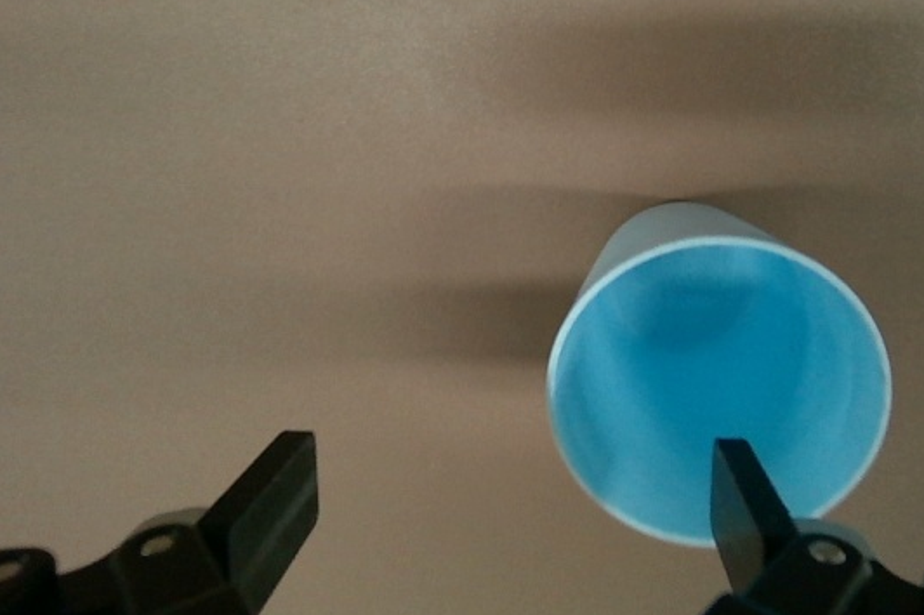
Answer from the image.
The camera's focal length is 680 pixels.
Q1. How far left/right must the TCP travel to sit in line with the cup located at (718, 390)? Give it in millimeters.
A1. right 60 millimeters

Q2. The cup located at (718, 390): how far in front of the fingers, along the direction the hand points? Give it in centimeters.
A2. 4.6 centimeters

